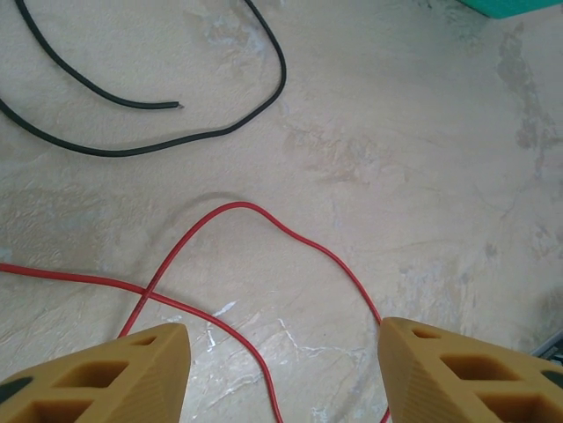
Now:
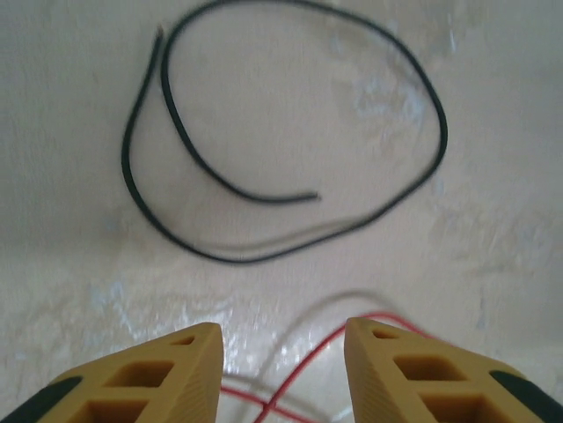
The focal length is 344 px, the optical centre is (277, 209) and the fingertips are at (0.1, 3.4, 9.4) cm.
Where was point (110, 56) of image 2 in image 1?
out of view
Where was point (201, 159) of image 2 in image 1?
[60, 60]
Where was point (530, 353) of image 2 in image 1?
[378, 249]
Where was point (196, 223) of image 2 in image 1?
[58, 121]
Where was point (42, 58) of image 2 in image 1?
out of view
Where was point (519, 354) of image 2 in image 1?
[369, 249]
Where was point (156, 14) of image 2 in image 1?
out of view
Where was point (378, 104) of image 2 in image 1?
[226, 37]
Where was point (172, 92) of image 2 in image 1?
out of view
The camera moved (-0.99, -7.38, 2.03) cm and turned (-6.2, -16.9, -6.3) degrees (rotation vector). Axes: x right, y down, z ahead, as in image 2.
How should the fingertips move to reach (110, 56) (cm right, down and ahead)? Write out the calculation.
Match in image 1: out of view, so can't triangulate
Depth by eye ≈ 14.1 cm
Right of the camera ≈ -7.0 cm
Down from the camera ≈ -6.3 cm
From the fingertips = (right, down, depth) - fingertips = (-7.0, -6.3, 14.1) - (0.1, 3.4, 9.4) = (-7.1, -9.7, 4.7) cm
Would the fingertips close on that exact spot? no
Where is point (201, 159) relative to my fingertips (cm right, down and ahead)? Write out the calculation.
Match in image 1: (60, 60)
Lens distortion: small
With the camera's turn undone = (60, 60) rotated by (6.2, 16.9, 6.3) degrees = (193, 19)
Shift in y = 19 - 159 = -140 px
Pixels from centre = 19 - 209 = -190 px
Depth = (focal length × move down - pixels from centre × move ahead) / shift = (344 × (-7.38) - (-190) × 2.03) / (-140) = (-2538.72 - (-385.7)) / (-140) = -2153.02 / (-140) = 15.4 cm
Right of the camera = (x - centre x) × depth / focal length = (201 - 277) × 15.4 / 344 = -3.4 cm
Down from the camera = (y - centre y) × depth / focal length = (159 - 209) × 15.4 / 344 = -2.2 cm
From the fingertips = (right, down, depth) - fingertips = (-3.4, -2.2, 15.4) - (0.1, 3.4, 9.4) = (-3.5, -5.6, 6.0) cm
Would the fingertips close on that exact spot? no
